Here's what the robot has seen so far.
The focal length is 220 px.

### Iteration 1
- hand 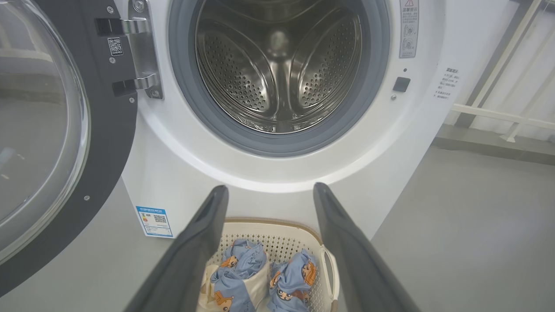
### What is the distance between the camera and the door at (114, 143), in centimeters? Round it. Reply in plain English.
29 cm.

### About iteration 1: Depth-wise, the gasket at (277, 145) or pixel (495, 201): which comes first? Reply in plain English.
Closer: the gasket at (277, 145)


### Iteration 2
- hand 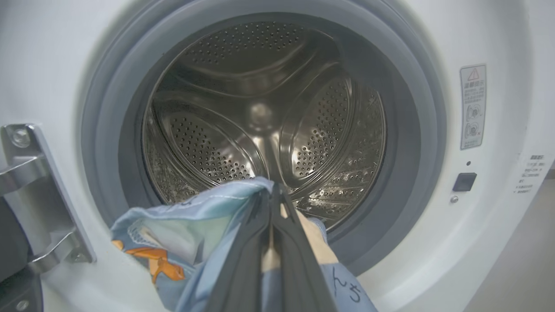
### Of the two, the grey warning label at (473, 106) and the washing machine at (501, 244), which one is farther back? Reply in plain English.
The washing machine is further.


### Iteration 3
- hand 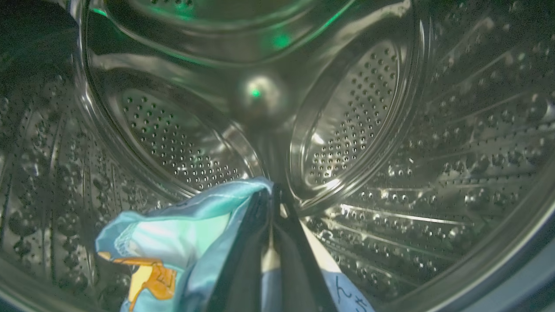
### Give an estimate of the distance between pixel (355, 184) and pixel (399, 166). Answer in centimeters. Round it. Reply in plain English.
7 cm or so.

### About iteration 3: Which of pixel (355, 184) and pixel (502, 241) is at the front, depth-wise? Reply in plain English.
The closer one is pixel (502, 241).

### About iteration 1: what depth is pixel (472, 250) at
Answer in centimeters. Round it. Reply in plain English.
Maybe 65 cm.

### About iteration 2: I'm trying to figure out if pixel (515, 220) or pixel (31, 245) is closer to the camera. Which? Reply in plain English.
Should be pixel (31, 245).

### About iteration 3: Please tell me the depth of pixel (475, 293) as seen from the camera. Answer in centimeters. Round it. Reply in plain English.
Depth: 14 cm.

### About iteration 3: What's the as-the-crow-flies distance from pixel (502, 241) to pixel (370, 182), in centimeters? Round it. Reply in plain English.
Just about 21 cm.

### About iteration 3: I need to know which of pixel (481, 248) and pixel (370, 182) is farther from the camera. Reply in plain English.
Pixel (370, 182) is deeper.

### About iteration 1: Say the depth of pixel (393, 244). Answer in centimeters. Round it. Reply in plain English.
The camera is 64 cm from pixel (393, 244).

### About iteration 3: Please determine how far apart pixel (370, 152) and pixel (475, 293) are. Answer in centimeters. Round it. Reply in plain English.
23 cm

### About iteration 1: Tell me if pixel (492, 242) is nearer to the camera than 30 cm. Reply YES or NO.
NO

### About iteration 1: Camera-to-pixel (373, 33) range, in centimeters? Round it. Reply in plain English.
Its depth is about 30 cm.

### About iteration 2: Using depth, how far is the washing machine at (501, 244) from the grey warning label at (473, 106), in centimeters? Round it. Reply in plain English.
The distance is about 19 cm.

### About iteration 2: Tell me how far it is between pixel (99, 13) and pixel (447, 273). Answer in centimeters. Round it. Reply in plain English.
Around 39 cm.

